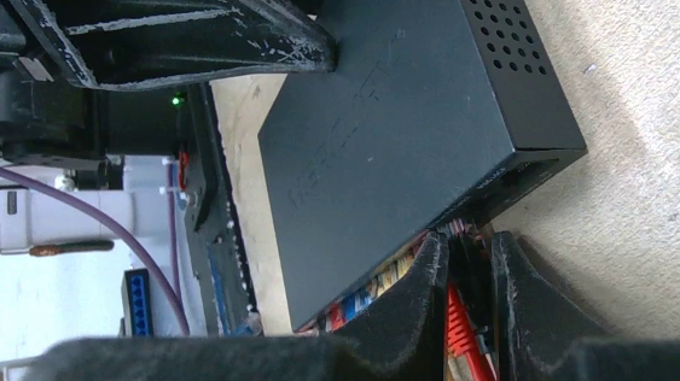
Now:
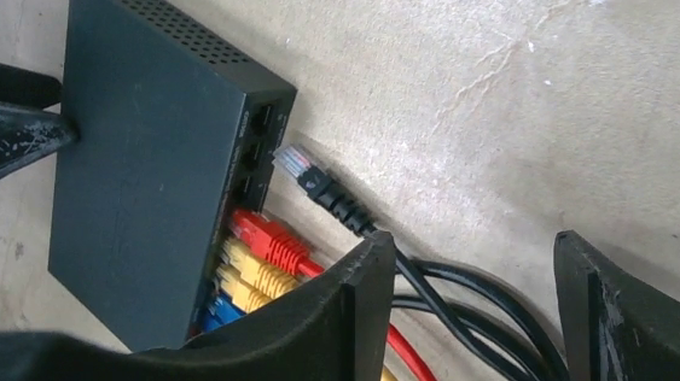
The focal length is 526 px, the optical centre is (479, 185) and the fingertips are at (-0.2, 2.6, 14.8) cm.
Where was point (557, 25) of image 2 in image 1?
out of view
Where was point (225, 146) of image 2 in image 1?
[454, 185]
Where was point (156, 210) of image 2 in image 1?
[350, 173]
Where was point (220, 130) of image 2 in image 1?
[459, 161]
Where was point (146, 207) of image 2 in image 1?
[343, 163]
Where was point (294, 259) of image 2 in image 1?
[465, 345]
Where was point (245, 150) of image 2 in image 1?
[479, 197]
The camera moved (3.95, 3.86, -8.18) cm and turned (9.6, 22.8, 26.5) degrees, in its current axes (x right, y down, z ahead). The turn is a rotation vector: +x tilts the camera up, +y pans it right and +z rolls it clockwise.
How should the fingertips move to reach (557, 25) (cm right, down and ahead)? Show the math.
Same point in image 1: out of view, so can't triangulate
Estimated depth ≈ 15.4 cm
Right of the camera = (x - centre x) × depth / focal length = (557 - 479) × 15.4 / 526 = 2.3 cm
Down from the camera = (y - centre y) × depth / focal length = (25 - 185) × 15.4 / 526 = -4.7 cm
Offset = (right, down, depth) - fingertips = (2.3, -4.7, 15.4) - (-0.2, 2.6, 14.8) = (2.5, -7.3, 0.6) cm
Would closing now pinch that exact spot? no
